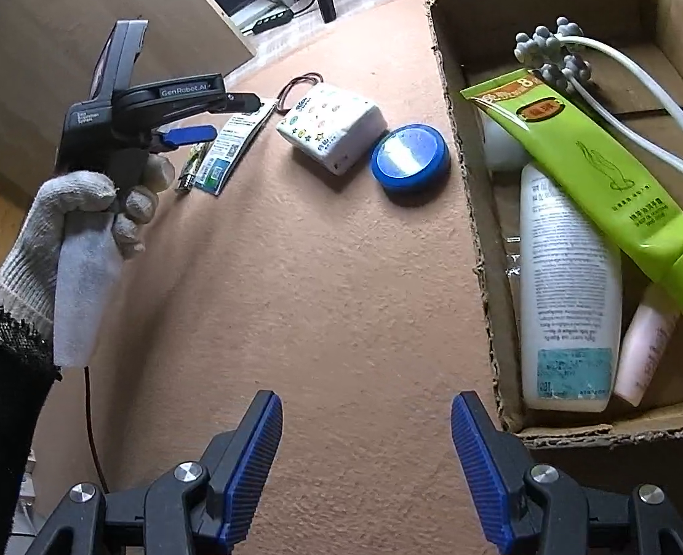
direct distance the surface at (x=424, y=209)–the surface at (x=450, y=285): 51 mm
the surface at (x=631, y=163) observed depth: 125 mm
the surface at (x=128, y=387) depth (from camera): 324 mm
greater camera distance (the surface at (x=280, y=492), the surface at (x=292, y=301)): the surface at (x=292, y=301)
